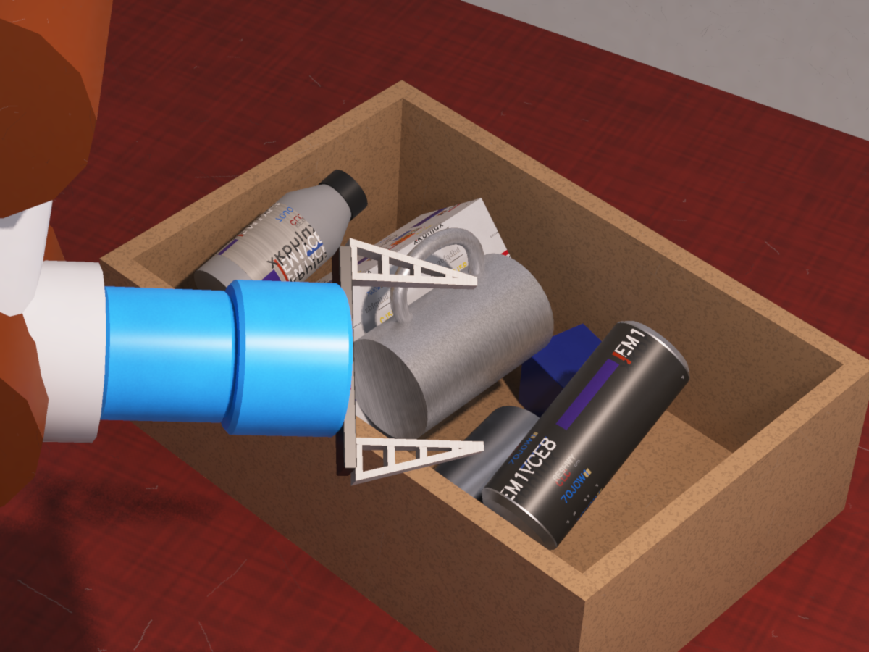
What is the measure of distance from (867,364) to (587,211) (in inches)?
8.06

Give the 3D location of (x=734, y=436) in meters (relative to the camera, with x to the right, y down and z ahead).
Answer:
(0.185, 0.068, 1.540)

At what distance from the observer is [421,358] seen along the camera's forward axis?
1421 millimetres

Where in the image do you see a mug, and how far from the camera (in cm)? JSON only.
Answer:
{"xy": [449, 340], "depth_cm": 143.3}

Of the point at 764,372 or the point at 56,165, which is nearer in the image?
the point at 56,165

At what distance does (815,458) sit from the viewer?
4.733 feet

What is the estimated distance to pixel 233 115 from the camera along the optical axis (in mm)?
1787

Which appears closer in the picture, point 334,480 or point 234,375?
point 234,375

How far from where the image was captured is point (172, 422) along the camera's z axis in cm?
151.3

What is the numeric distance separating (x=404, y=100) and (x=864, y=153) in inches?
14.68

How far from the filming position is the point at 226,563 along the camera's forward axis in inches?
57.66

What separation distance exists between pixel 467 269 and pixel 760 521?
0.23 metres

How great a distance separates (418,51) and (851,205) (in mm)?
346

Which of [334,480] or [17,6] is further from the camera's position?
[334,480]

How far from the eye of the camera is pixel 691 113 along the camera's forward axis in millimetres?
1815

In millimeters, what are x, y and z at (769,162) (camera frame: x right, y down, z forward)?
(239, -116, 1776)

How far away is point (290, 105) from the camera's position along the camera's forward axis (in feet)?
5.90

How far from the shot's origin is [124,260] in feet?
4.85
